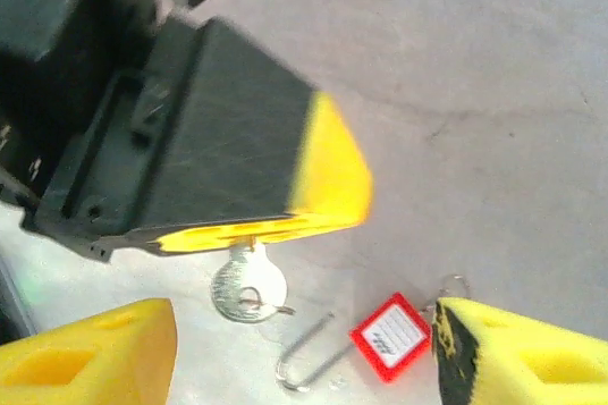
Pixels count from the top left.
If this photo were mirrored top-to-bottom, would the key at (250,285) appear on the left or right of the tag at (394,336)?
[A] right
[B] left
B
Putting the tag at (394,336) into the spot the key at (250,285) currently occupies means moving it which way in the image, right or left?
[A] left
[B] right
A
